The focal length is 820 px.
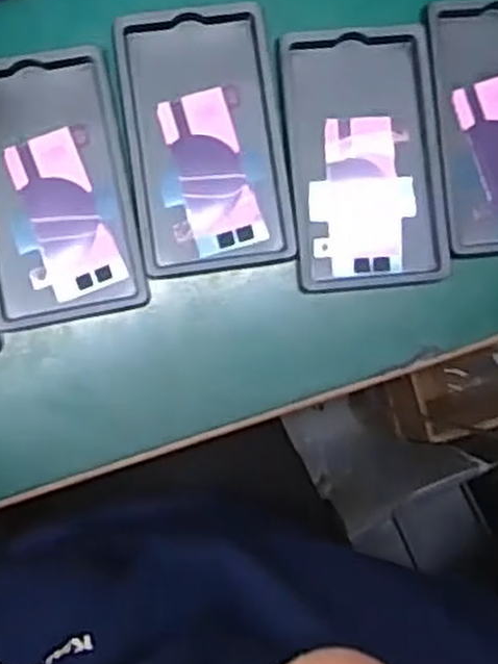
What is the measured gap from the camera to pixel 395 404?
973 millimetres

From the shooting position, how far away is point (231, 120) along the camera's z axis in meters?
0.500

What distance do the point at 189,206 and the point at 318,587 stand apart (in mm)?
243

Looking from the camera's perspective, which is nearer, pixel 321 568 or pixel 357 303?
pixel 321 568

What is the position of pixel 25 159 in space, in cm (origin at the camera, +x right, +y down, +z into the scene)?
(-13.5, -10.4, 48.4)

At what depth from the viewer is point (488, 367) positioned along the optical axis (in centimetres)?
119.0

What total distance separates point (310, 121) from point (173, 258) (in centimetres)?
12.1

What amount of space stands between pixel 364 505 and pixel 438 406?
11.01 inches

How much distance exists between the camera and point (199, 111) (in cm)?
49.7

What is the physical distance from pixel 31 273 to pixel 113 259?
1.92 inches

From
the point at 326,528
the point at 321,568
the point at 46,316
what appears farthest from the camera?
the point at 326,528

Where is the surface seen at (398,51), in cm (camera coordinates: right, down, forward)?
(9.4, -17.5, 50.4)

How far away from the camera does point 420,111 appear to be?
0.506 m

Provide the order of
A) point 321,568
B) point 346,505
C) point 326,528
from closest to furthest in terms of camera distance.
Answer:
1. point 321,568
2. point 326,528
3. point 346,505

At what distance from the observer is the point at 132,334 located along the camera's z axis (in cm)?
49.5

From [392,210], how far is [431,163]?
3.7cm

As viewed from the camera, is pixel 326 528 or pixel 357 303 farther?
pixel 326 528

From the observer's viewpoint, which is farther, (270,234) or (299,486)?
(299,486)

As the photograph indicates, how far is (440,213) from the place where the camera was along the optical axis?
504mm

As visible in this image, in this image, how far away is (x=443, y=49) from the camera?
50.3 cm

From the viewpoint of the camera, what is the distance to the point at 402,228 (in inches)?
20.23

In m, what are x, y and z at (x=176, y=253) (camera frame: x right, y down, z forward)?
(-0.044, -0.048, 0.495)

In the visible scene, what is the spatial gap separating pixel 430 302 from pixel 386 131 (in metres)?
0.110
